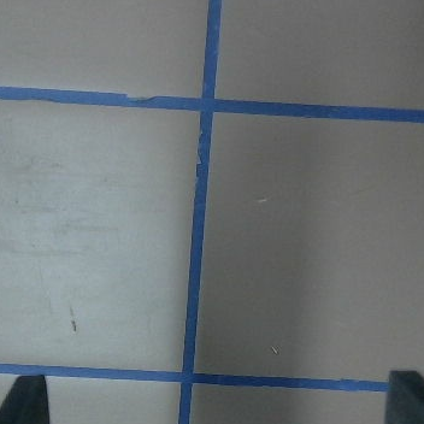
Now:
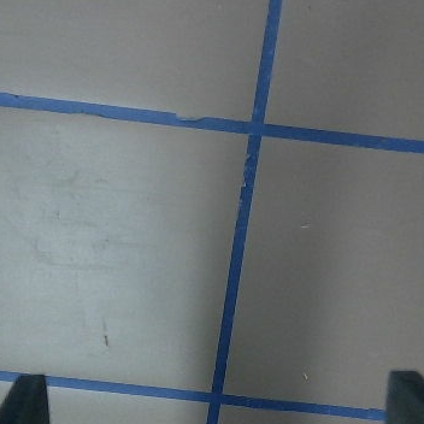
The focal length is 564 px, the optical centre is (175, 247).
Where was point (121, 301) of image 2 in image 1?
[86, 286]
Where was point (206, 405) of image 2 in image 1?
[178, 385]
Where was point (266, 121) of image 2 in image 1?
[217, 96]
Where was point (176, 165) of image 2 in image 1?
[130, 146]
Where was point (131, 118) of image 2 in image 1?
[83, 101]
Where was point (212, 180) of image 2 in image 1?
[167, 158]
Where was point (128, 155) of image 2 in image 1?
[82, 139]
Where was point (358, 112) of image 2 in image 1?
[307, 82]
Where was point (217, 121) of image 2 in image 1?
[168, 99]
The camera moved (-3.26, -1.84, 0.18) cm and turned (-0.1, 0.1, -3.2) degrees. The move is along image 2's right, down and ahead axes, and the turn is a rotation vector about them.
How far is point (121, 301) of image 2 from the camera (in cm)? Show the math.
In image 1: (86, 286)
Lens distortion: small
Without the rotation = (86, 286) rotated by (0.1, -0.1, 3.2) degrees = (83, 280)
Disparity in x = 83 - 121 = -38 px
Pixels from centre = 83 - 175 = -92 px
Depth = (focal length * move right - pixels from centre * move ahead) / disparity = (564 * (-3.26) - (-92) * 0.18) / (-38) = (-1838.64 - (-16.56)) / (-38) = -1822.08 / (-38) = 47.9 cm
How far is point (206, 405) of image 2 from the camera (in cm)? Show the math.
In image 1: (178, 385)
Lens distortion: small
Without the rotation = (178, 385) rotated by (0.1, -0.1, 3.2) degrees = (169, 384)
Disparity in x = 169 - 206 = -37 px
Pixels from centre = 169 - 175 = -6 px
Depth = (focal length * move right - pixels from centre * move ahead) / disparity = (564 * (-3.26) - (-6) * 0.18) / (-37) = (-1838.64 - (-1.08)) / (-37) = -1837.56 / (-37) = 49.7 cm
